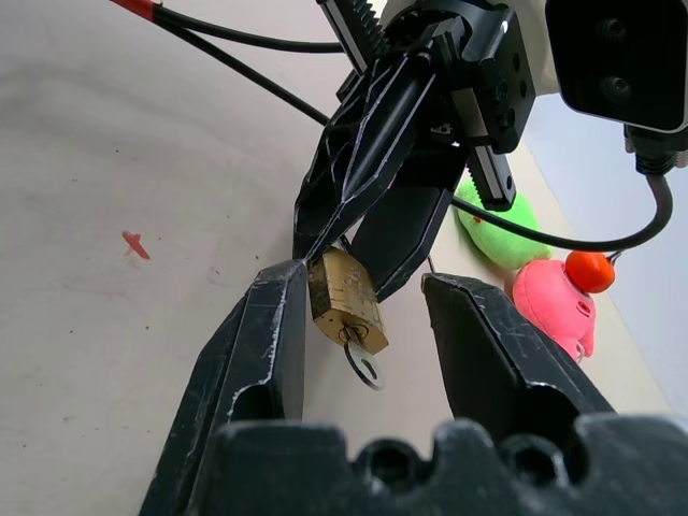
What depth would a depth sensor at the camera report for the spot at column 381, row 87 in cm? A rough figure will do. 13 centimetres
whats closer to the camera the spot at column 205, row 378 or the spot at column 199, row 130 the spot at column 205, row 378
Depth order question: does the spot at column 42, row 338 come after the spot at column 506, row 309 going away from the camera? Return a boolean. true
Compute the depth of the spot at column 25, row 247 in camera coordinates. Use cm. A rough figure will do. 15 centimetres
How far is the spot at column 381, row 87 from the spot at column 25, row 247 in cm? A rough figure will do. 13 centimetres
how far away is the spot at column 538, row 34 from the spot at column 199, row 130
Use cm. A rough figure will do. 17 centimetres
please estimate depth for the spot at column 538, row 34
Use cm. A rough figure will do. 14 centimetres
